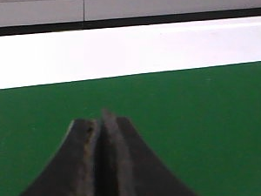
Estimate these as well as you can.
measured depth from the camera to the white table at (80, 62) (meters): 0.536
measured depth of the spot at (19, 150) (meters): 0.343
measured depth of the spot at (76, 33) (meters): 0.581
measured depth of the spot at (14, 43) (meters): 0.556
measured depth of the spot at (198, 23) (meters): 0.615
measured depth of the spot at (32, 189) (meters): 0.080
